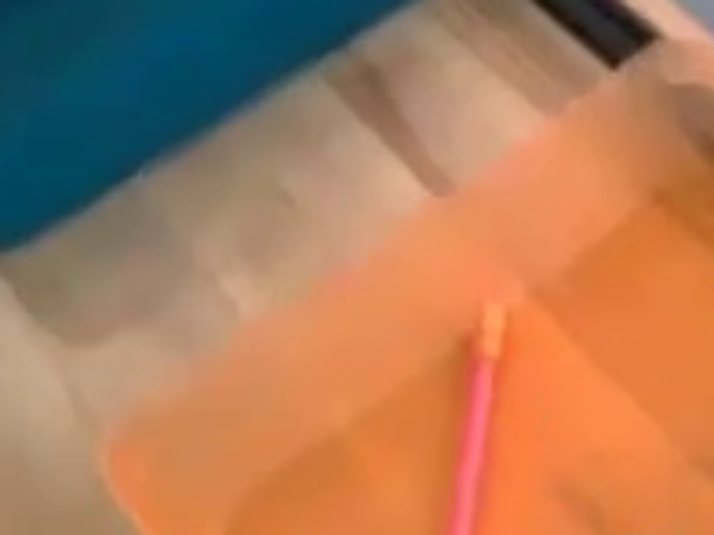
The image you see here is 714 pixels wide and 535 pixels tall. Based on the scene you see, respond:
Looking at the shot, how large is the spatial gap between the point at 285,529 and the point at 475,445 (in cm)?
7.4

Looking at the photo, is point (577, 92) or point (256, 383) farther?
point (577, 92)

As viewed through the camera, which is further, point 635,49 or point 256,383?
point 635,49

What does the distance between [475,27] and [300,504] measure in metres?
0.238

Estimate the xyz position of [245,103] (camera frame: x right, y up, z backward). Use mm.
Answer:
(-44, 71, -560)

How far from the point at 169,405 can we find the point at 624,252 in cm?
18.0

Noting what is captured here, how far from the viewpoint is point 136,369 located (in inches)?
19.54

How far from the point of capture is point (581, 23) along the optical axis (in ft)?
1.737

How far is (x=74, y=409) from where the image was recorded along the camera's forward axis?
493 millimetres

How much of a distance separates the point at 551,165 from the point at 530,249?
3.6 cm

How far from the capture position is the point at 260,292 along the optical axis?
0.501 m

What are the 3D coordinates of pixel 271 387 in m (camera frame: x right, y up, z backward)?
(-0.027, -0.041, -0.423)

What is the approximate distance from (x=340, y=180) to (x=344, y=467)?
0.445ft

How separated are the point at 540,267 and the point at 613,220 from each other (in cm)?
3.6

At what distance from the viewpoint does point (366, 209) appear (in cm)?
51.2

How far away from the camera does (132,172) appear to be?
1.814 feet

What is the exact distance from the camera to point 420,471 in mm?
435

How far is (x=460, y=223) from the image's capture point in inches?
16.88

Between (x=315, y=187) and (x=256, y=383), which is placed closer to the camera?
(x=256, y=383)

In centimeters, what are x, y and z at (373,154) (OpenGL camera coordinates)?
(1.0, 4.8, -52.8)

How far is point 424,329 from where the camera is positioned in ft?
1.474
